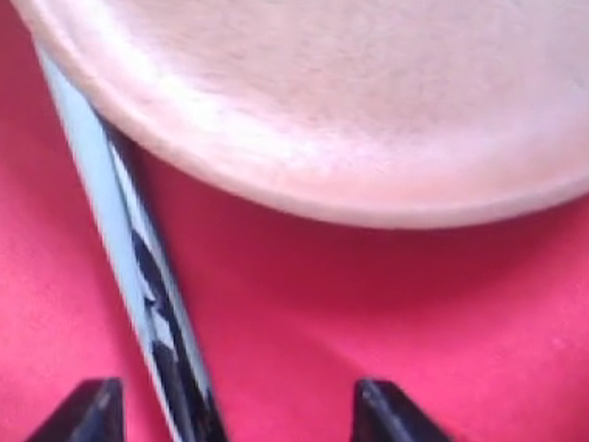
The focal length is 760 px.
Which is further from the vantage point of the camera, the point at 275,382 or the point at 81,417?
the point at 275,382

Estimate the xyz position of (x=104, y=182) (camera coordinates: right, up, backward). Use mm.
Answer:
(-35, 7, -139)

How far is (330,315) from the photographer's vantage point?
0.14 meters

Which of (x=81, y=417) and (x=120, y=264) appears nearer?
(x=81, y=417)

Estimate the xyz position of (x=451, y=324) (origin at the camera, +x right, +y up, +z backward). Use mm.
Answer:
(29, -19, -143)

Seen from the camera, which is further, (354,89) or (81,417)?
(354,89)

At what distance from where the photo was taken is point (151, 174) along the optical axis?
14.1 cm

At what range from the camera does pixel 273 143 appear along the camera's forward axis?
0.13 m

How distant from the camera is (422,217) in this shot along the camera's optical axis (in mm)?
129

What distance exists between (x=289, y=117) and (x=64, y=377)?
0.06 m

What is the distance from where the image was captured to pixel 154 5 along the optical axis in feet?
0.45

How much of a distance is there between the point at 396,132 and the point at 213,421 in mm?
61

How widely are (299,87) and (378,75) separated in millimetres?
14

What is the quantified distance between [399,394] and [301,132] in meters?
0.05

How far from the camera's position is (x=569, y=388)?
0.472 ft

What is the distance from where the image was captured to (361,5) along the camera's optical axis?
5.49 inches

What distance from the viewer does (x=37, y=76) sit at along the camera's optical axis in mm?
140

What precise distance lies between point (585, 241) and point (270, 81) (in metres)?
0.07

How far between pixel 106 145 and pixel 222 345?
1.69 inches

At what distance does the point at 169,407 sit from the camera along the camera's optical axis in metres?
0.14

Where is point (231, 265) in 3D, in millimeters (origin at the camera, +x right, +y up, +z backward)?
(-12, -8, -141)
